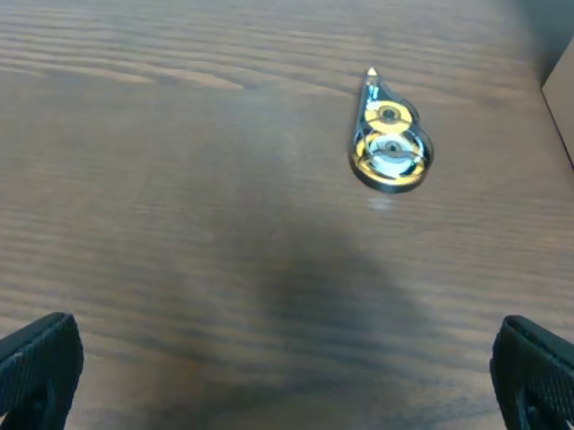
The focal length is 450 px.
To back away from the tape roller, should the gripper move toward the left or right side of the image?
left

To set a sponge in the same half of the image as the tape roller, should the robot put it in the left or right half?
right

